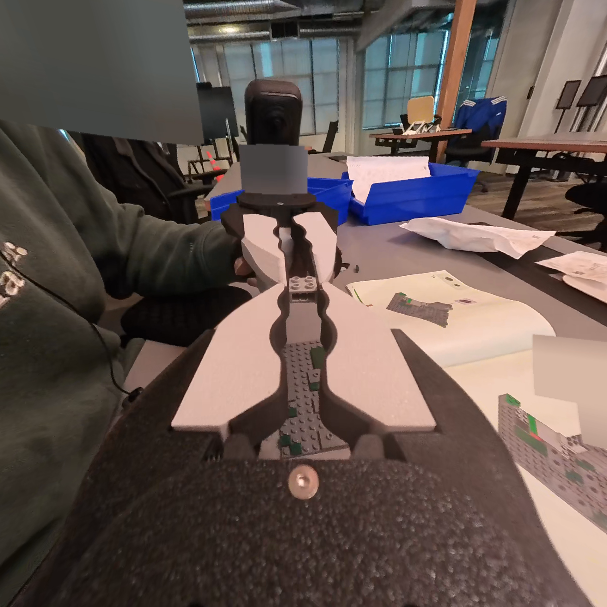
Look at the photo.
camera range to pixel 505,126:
414 cm
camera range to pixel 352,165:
74 cm
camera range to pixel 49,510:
16 cm
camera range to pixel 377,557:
4 cm
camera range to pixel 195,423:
6 cm
